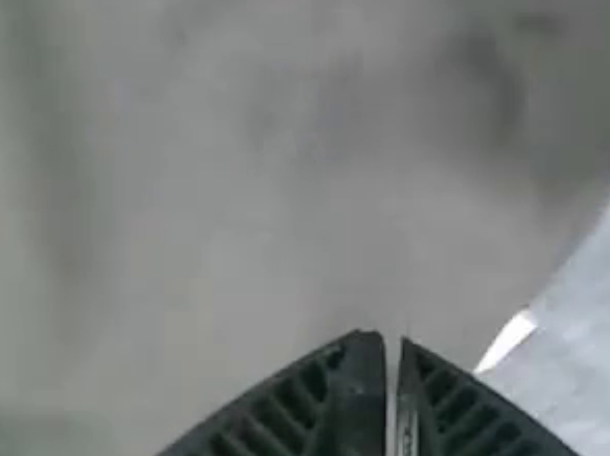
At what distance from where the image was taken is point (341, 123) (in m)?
0.18

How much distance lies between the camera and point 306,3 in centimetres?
17.8

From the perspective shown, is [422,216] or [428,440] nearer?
[428,440]

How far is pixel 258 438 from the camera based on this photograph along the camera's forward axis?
110mm

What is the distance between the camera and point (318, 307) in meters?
0.20

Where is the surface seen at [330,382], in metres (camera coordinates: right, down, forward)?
(0.003, 0.020, 0.121)

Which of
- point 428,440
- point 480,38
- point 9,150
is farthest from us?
point 9,150

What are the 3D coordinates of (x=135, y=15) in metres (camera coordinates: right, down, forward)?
(-0.032, -0.041, 0.186)

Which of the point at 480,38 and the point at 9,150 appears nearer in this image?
the point at 480,38

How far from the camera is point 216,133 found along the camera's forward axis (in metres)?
0.19

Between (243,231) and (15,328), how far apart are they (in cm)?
5.5

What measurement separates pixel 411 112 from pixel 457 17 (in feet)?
0.07

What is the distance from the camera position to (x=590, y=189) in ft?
0.58

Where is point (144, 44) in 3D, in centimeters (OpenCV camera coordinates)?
(-3.1, -3.5, 18.7)

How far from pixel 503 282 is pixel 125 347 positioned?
0.08m

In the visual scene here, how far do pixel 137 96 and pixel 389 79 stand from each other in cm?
5.0

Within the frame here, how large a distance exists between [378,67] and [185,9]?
0.04 meters

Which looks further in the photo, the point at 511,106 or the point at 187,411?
the point at 187,411

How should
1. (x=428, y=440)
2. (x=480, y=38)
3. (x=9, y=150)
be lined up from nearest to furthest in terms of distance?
(x=428, y=440) < (x=480, y=38) < (x=9, y=150)

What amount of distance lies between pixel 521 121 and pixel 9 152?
0.337 feet

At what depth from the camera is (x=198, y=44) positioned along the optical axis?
0.606ft

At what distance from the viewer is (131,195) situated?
19.7 centimetres

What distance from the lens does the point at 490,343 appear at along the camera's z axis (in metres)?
0.19
